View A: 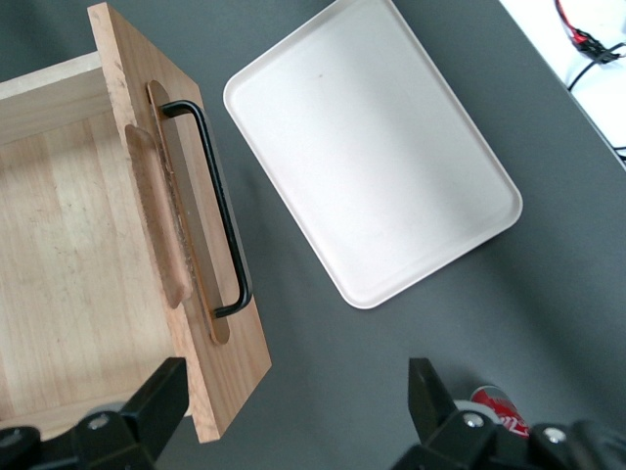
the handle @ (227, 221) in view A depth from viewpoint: 0.274 meters
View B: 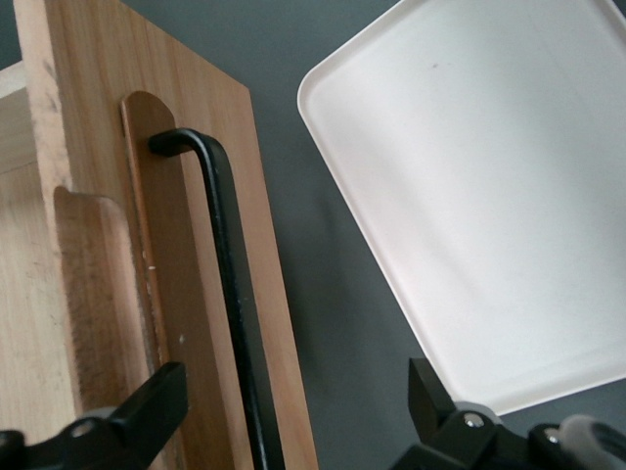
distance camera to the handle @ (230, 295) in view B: 0.138 meters
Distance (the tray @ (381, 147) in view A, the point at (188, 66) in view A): 0.314 meters
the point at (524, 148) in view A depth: 0.496 meters
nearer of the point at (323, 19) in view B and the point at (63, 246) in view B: The point at (63, 246) in view B
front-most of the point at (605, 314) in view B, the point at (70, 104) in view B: The point at (70, 104) in view B
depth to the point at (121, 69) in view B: 0.153 meters
